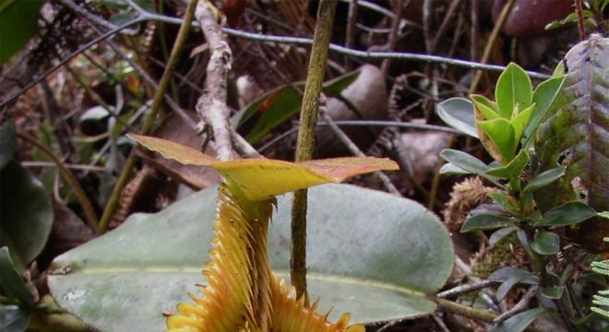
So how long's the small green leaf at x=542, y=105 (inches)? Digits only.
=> 0.9
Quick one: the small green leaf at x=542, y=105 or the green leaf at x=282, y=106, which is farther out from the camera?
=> green leaf
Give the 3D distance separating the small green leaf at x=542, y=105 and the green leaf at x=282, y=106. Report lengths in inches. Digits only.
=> 7.5
